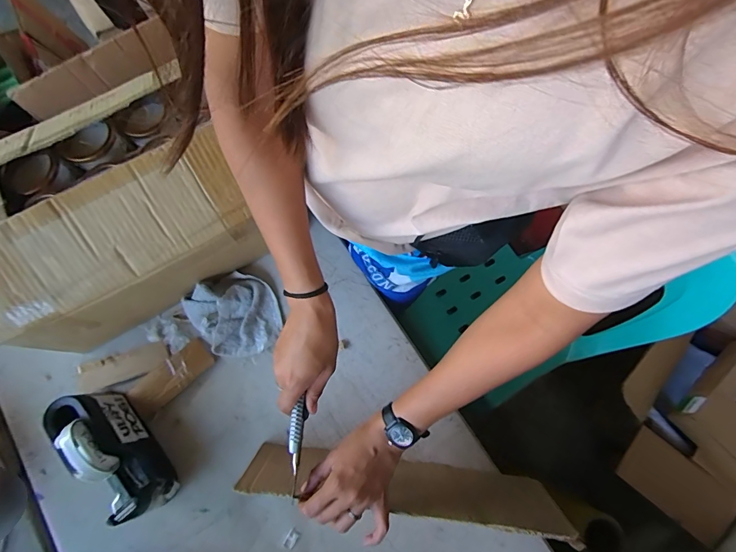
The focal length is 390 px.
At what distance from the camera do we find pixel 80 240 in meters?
0.479

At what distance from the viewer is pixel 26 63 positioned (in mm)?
1073

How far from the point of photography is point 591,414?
1.235 meters

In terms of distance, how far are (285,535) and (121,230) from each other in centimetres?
49.3

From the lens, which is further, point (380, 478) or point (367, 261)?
point (367, 261)

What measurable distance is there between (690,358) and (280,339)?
107.6 cm

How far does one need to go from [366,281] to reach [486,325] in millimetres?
302

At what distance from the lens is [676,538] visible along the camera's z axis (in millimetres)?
958

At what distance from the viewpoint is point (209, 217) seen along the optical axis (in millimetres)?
505

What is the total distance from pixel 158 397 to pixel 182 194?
1.095ft

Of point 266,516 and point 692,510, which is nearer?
point 266,516

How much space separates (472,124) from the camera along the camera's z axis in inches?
7.83

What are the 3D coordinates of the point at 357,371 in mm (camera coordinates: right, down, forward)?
(-18, 153, 617)

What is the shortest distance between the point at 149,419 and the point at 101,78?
71.4 cm

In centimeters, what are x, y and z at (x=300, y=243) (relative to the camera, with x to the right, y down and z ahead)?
(-7.1, -3.5, 40.5)

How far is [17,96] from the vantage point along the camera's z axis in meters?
0.820

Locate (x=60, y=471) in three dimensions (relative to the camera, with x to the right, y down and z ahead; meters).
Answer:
(-0.478, 0.304, 0.601)

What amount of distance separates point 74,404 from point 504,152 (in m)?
0.611

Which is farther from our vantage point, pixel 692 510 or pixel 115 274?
pixel 692 510

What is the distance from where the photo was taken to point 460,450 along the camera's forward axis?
60.8 cm

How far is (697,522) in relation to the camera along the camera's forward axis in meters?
0.863

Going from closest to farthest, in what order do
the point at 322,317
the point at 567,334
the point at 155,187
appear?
the point at 567,334 < the point at 322,317 < the point at 155,187

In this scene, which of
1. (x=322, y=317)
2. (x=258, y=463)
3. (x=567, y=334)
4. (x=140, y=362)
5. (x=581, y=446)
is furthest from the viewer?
(x=581, y=446)
